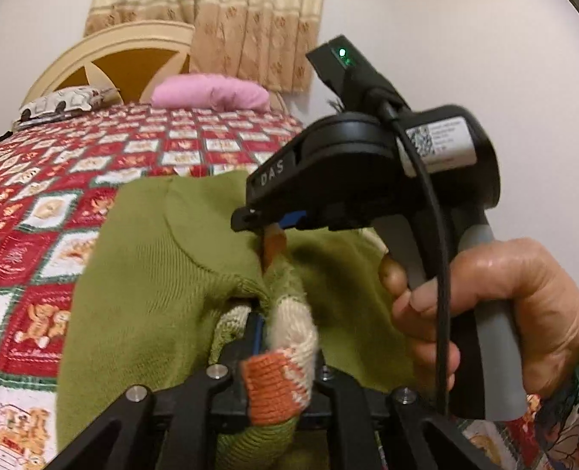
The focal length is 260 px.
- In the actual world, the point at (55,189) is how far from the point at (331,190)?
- 43.0 cm
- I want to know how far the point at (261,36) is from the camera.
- 126.0 cm
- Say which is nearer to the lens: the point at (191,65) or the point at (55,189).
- the point at (55,189)
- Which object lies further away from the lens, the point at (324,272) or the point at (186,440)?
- the point at (324,272)
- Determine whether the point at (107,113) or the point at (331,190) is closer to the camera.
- the point at (331,190)
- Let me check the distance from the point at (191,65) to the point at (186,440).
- 167.4 cm
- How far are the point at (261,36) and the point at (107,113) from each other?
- 99.6 cm
